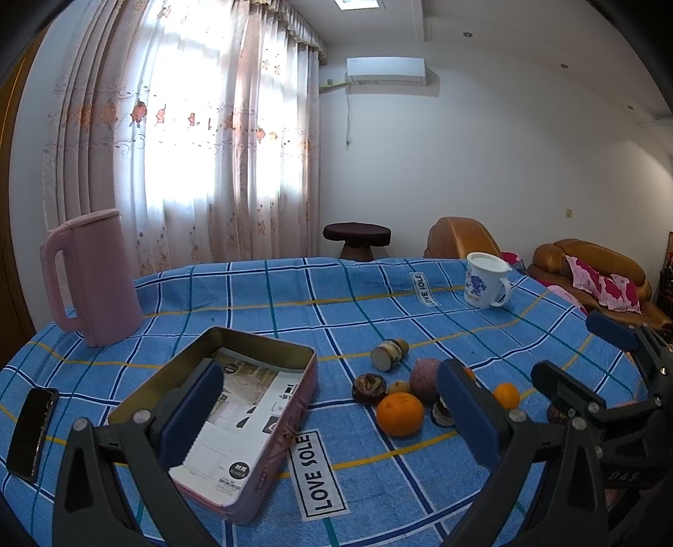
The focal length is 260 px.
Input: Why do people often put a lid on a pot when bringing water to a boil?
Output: A lid traps heat and steam, so the water boils sooner and less energy is wasted.
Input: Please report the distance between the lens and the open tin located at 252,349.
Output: 1.0 ft
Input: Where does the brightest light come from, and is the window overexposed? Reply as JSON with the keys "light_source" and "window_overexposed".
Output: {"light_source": "curtained window", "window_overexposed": true}
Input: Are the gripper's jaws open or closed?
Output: They look open.
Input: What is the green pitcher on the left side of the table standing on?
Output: The pitcher is pink; it's on a blue cloth.
